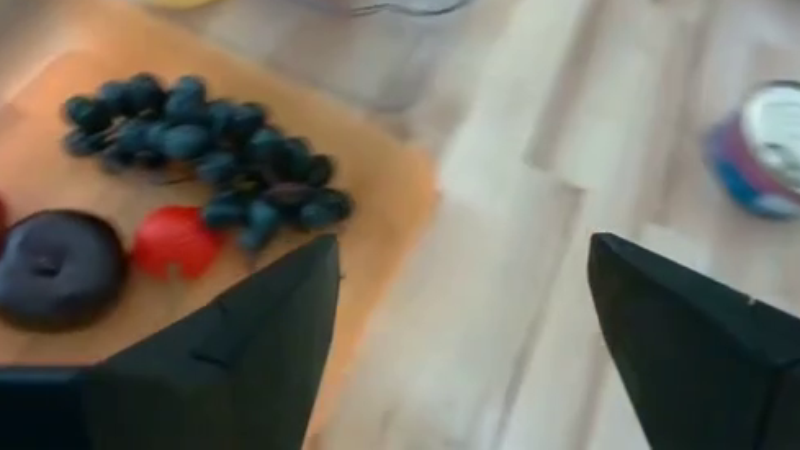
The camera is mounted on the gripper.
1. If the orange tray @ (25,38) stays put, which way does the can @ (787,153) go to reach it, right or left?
Left
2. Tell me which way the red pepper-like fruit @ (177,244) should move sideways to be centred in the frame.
Right
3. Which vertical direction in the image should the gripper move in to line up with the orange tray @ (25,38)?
Up
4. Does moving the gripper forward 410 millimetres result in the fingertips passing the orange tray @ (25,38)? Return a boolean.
True
